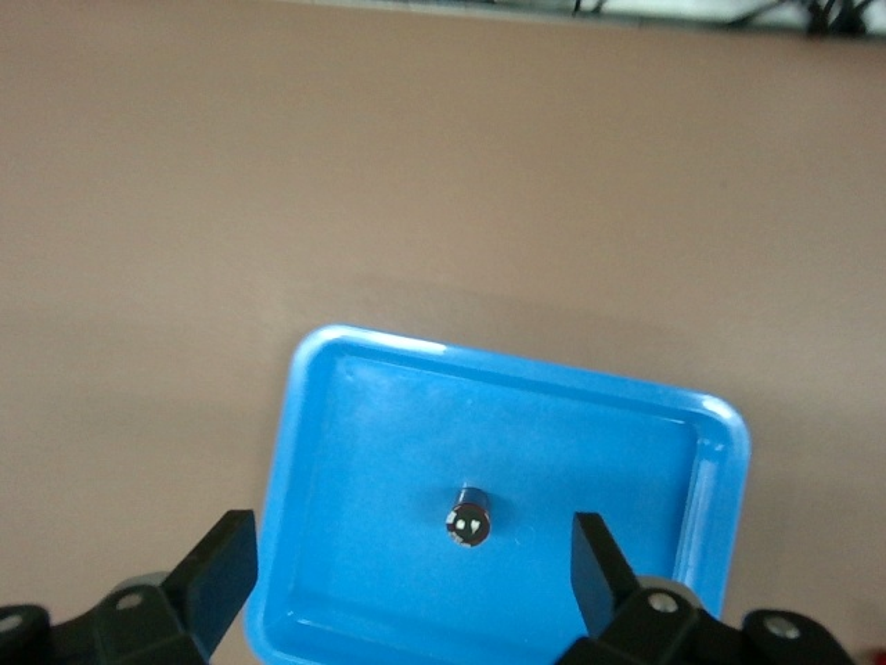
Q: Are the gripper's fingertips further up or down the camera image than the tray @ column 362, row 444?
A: Down.
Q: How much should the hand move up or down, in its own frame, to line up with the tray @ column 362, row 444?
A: 44 millimeters down.
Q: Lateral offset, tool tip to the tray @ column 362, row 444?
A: 58 millimeters left.
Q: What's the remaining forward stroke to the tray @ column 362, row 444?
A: Approximately 257 millimeters.
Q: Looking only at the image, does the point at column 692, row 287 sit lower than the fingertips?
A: No.
